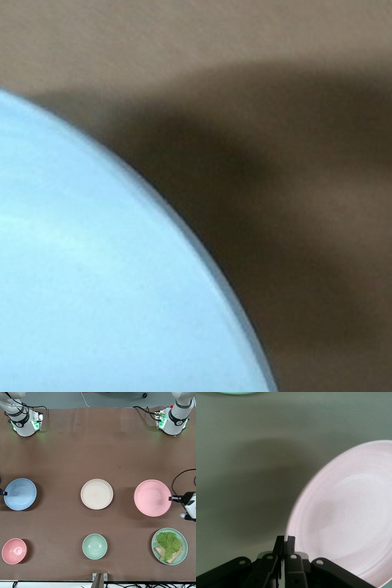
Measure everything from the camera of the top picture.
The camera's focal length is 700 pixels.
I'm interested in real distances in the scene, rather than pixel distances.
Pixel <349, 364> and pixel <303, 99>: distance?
Approximately 0.082 meters.
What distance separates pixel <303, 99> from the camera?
0.199 meters or so.
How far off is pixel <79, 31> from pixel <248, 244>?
approx 0.088 meters
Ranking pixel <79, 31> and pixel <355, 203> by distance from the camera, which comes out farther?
Pixel <79, 31>, I'd say.
